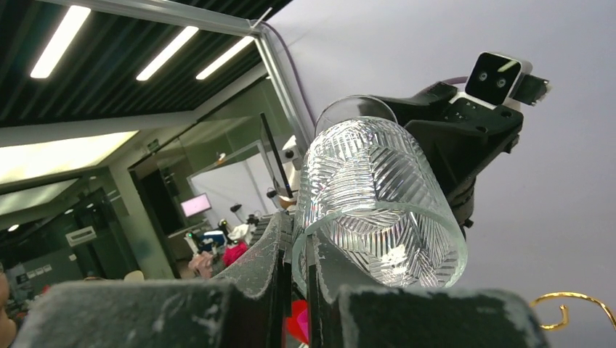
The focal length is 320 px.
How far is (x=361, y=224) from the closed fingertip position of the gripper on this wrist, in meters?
0.031

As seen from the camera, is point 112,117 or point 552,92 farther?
point 112,117

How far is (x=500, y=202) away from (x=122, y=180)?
575.2cm

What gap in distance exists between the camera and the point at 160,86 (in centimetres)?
337.5

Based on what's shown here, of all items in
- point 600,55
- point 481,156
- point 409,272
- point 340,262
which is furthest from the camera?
point 600,55

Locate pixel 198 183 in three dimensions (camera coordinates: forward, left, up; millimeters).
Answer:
(4081, 1425, -100)

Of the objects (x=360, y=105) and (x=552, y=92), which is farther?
(x=552, y=92)

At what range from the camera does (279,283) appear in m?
0.072

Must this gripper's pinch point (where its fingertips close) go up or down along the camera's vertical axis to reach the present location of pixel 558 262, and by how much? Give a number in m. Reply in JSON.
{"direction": "down", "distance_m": 0.153}

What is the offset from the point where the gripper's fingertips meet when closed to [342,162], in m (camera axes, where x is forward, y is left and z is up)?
(-0.015, -0.019, 0.026)

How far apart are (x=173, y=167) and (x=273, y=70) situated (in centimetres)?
434.0

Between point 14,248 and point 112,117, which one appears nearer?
point 112,117

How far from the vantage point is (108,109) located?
10.955ft

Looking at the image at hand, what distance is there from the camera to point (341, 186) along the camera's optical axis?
12.3 centimetres

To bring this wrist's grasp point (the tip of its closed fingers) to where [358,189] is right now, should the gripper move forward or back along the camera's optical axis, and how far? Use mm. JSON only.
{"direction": "back", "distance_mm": 30}

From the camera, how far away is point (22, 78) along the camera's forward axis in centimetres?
230.4

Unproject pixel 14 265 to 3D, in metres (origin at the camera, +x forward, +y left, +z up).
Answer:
(4.259, 4.022, -1.230)

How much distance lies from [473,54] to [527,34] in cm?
9.0

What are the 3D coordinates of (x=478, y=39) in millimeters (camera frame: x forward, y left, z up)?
(599, -328, 264)

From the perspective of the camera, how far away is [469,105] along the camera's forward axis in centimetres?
27.6

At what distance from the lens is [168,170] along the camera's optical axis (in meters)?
4.763

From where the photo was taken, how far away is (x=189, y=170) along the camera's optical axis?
4585 mm

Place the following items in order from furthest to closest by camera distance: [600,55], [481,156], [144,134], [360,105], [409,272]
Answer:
[144,134] > [600,55] > [481,156] > [360,105] > [409,272]

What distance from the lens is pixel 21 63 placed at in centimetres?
215.5

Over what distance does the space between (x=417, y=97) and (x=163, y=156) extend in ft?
16.508

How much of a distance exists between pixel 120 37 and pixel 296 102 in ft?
7.351

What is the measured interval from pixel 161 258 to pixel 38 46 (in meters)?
3.653
